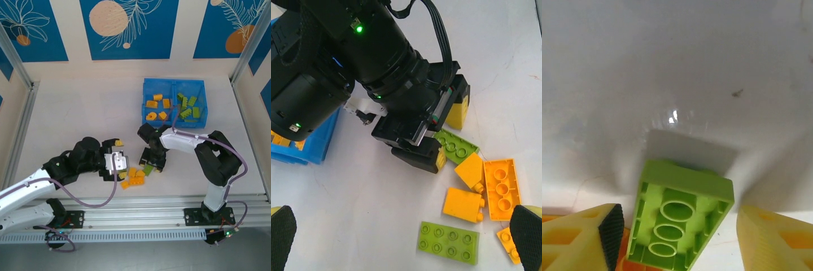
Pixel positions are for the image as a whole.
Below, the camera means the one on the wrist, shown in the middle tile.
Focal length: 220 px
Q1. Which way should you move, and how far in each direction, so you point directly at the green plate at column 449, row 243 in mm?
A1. 53 mm right / 137 mm down

